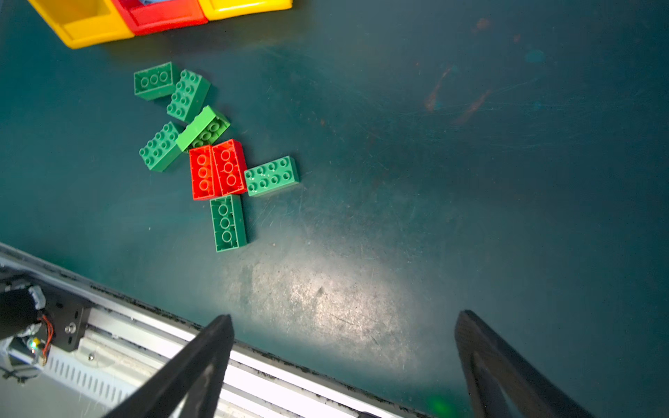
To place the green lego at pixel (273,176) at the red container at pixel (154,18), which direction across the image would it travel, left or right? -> Left.
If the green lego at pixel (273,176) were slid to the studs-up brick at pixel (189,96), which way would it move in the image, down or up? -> Up.
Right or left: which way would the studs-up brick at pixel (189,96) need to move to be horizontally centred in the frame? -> Right.
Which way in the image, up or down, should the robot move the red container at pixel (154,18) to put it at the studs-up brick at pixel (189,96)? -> Down.
